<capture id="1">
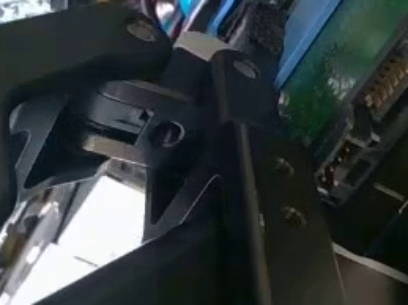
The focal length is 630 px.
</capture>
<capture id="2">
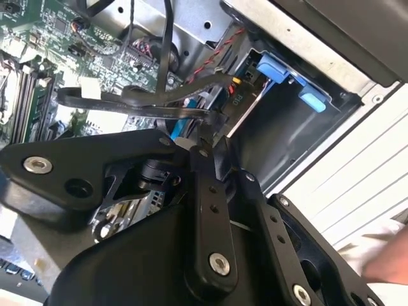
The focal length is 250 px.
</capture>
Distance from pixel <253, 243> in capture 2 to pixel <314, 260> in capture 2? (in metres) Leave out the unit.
0.028

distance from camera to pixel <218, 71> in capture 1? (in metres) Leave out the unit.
0.115

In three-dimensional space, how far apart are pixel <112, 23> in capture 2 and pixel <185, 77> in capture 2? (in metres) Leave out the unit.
0.097

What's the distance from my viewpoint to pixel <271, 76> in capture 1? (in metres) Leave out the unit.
0.124

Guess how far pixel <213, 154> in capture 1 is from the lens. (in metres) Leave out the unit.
0.098

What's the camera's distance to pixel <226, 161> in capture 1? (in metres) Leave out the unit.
0.092

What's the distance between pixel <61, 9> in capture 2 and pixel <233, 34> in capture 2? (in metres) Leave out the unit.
0.196

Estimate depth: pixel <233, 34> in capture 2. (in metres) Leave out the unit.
0.189

